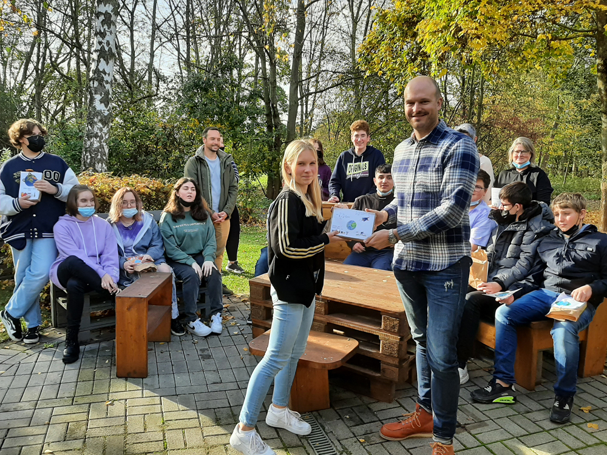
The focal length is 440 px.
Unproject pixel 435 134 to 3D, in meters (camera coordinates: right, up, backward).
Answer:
(0.75, 0.53, -2.51)

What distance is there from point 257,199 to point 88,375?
1130cm

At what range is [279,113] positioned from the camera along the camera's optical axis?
15.4 metres

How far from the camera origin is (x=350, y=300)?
3578mm

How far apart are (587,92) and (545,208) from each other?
20782 mm

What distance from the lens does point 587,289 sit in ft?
11.2

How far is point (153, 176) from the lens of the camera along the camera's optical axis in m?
12.3

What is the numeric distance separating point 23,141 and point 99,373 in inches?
96.3

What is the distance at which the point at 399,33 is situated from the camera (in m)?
11.2

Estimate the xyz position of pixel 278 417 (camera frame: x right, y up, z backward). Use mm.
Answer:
(-172, -1301, -3012)

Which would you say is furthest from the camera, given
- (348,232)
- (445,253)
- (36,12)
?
(36,12)

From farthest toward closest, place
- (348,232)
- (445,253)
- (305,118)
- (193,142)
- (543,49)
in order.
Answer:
(305,118) > (193,142) > (543,49) > (348,232) > (445,253)

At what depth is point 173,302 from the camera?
473cm

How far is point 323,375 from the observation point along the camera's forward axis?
3258mm

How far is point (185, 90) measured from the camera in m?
13.2

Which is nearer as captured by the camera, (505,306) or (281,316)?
(281,316)

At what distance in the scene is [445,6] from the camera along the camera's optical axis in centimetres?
837

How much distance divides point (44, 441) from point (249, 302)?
3.21m

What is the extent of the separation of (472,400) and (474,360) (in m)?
0.86

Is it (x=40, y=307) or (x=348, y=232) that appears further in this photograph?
(x=40, y=307)

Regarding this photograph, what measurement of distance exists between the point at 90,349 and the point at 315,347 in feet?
7.97

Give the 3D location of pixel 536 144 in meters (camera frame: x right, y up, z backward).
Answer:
(11.08, 3.96, -20.91)

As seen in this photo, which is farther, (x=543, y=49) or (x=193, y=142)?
(x=193, y=142)
